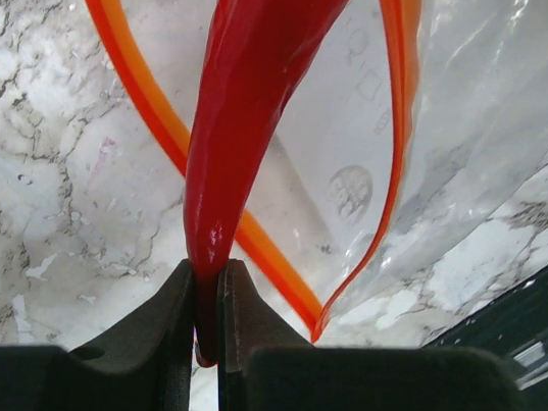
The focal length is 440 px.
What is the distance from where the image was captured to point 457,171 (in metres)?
0.206

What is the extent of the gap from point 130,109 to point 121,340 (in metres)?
0.112

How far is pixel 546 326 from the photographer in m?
0.260

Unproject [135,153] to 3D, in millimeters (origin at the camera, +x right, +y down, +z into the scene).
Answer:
(-56, -21, 174)

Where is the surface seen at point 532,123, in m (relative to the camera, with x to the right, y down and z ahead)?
(0.111, -0.035, 0.202)

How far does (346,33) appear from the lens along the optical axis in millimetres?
170

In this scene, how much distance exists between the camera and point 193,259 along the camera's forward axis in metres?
0.133

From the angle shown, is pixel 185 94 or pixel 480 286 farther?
pixel 480 286

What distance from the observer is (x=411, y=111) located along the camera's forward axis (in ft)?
0.619

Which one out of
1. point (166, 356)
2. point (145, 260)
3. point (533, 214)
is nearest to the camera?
point (166, 356)

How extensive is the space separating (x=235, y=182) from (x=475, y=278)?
0.167 metres

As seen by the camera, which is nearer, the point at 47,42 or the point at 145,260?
the point at 47,42

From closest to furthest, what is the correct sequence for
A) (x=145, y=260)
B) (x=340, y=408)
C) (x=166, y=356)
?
(x=340, y=408) → (x=166, y=356) → (x=145, y=260)

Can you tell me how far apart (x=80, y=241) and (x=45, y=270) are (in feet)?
0.075

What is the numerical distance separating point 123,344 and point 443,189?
17.1 cm

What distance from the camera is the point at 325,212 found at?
20.3 cm

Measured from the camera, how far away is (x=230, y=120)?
0.368ft

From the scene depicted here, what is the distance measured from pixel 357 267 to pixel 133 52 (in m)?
0.140

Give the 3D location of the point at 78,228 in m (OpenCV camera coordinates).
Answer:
(-0.085, 0.010, 0.183)

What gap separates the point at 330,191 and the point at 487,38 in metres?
0.085

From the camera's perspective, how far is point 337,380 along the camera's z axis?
1.30 inches

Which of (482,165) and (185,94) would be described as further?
(482,165)

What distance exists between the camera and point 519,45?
185mm
